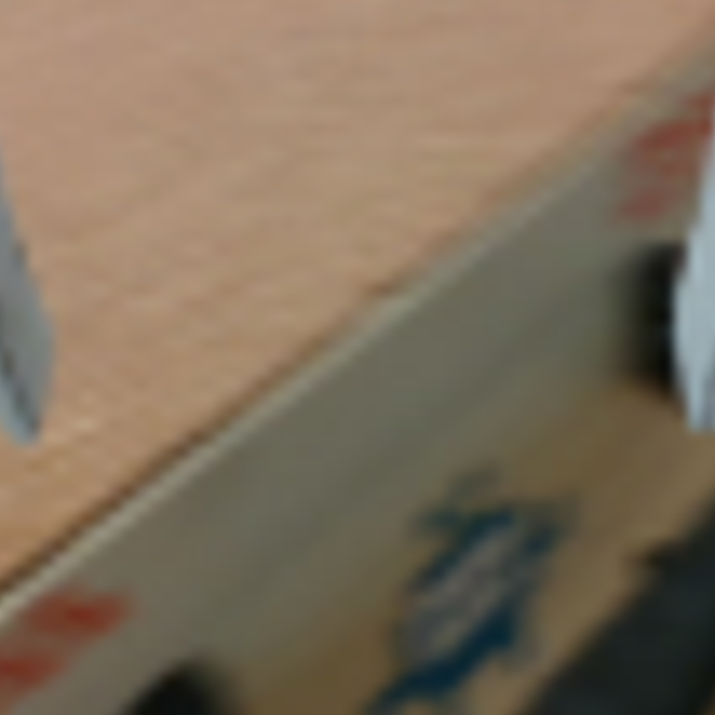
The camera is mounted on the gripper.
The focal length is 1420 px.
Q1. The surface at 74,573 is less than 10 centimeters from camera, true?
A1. no

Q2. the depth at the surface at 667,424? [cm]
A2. 40.6 centimeters

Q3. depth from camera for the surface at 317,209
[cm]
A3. 34.1 centimeters

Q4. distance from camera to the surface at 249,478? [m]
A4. 0.286 meters

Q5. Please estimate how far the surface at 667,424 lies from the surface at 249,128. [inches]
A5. 5.7 inches

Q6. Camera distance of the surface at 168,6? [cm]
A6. 46.4 centimeters

